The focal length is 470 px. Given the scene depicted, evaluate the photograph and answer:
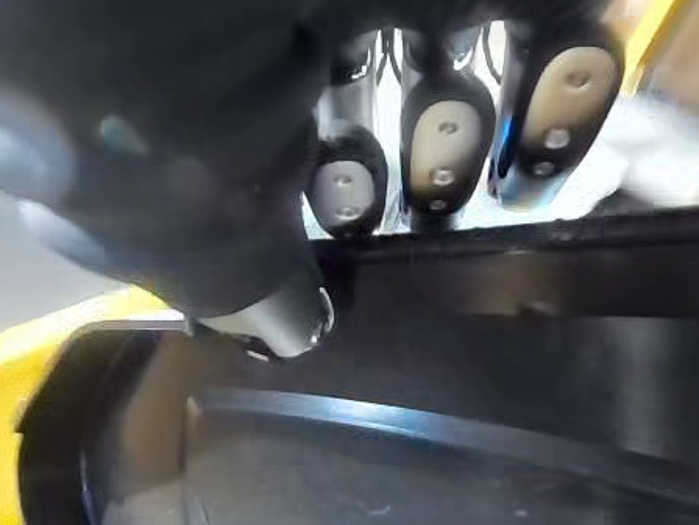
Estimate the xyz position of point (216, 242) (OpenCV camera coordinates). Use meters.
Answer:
(-0.019, -0.003, 0.069)

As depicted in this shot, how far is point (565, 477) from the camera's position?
95 mm

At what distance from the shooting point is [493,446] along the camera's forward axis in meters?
0.103

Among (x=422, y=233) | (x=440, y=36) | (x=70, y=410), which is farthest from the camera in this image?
(x=70, y=410)

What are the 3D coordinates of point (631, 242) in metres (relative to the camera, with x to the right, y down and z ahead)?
(0.050, -0.004, 0.081)

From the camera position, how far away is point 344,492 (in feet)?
0.418

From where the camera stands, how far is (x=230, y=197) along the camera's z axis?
0.064m

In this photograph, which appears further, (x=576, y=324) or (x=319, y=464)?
(x=319, y=464)

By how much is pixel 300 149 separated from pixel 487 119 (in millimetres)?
39

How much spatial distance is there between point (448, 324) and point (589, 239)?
34 mm

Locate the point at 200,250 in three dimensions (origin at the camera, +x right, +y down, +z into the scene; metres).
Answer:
(-0.021, -0.002, 0.069)

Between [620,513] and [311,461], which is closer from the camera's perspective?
[620,513]

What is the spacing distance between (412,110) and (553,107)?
24mm

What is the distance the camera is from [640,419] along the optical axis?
86mm

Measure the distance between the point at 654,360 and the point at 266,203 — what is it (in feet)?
0.243

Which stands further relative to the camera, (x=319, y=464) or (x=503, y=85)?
(x=319, y=464)

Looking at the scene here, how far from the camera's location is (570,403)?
0.092m

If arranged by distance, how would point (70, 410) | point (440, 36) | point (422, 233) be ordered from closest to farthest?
point (440, 36) → point (422, 233) → point (70, 410)

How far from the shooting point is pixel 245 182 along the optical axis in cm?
6.4

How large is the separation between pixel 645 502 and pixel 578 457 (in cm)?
1.4

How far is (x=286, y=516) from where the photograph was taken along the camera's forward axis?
14.0 cm

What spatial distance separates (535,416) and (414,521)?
0.145ft

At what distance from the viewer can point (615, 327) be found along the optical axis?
0.085 metres
